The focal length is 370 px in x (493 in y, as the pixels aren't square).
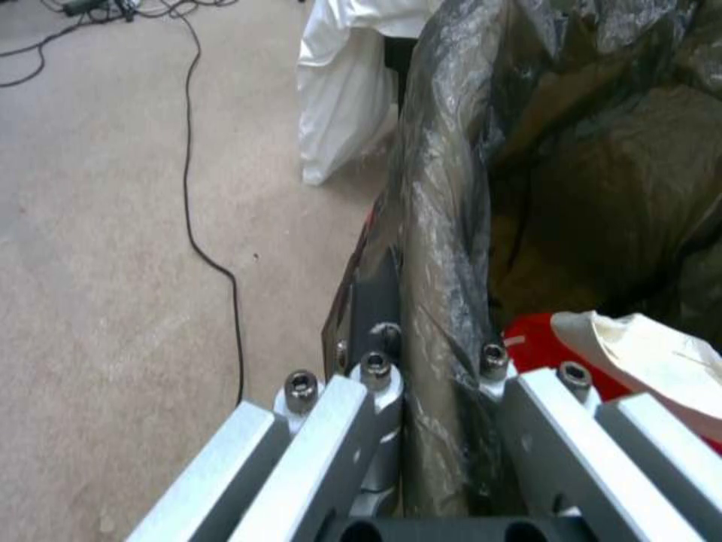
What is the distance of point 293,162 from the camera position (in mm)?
871

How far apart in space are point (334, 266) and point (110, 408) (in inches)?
15.39

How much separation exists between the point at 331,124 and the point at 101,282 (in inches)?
19.39

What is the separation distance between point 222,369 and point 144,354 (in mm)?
138

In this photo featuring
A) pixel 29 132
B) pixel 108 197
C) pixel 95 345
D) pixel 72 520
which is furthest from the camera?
pixel 29 132

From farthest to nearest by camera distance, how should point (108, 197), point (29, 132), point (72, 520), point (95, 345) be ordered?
point (29, 132) > point (108, 197) > point (95, 345) > point (72, 520)

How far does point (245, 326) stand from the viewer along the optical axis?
61.8 centimetres

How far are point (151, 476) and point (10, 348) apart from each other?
1.116 feet

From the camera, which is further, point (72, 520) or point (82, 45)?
point (82, 45)

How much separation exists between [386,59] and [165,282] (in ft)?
1.728

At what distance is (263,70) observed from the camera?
3.763 ft

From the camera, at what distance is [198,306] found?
64.4cm

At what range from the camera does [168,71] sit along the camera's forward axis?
115.6cm

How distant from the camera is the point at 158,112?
3.337 feet

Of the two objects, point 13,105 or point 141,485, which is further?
point 13,105

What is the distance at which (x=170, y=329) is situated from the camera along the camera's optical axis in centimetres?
62.0

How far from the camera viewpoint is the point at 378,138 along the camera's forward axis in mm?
826

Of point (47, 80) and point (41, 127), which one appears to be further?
point (47, 80)

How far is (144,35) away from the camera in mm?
1315

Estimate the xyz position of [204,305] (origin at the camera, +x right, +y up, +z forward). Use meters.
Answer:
(-0.280, -0.037, 0.644)

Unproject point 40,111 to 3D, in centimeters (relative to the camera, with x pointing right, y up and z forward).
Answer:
(-92.4, 35.5, 102.9)

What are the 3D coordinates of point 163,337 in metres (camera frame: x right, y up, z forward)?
(-0.336, -0.075, 0.611)

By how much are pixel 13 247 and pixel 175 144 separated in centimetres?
36.7
